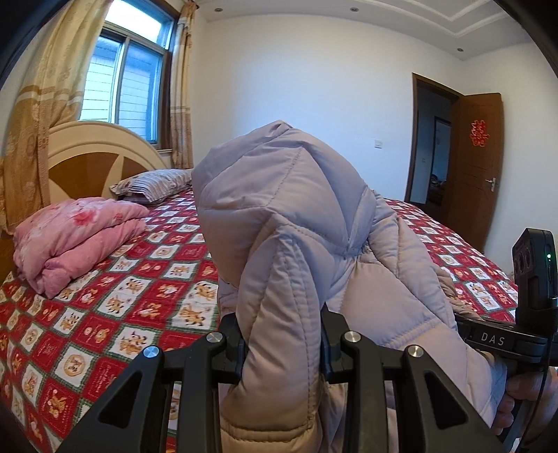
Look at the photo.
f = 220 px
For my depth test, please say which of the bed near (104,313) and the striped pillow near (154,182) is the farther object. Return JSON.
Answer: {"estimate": "striped pillow"}
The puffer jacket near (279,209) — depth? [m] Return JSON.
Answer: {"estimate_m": 0.095}
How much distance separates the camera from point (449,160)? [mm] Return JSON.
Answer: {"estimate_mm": 2156}
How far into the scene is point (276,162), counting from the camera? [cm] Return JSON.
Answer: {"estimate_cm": 11.2}
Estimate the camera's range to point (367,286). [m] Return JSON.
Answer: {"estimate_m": 0.120}
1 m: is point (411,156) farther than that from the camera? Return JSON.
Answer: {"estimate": true}
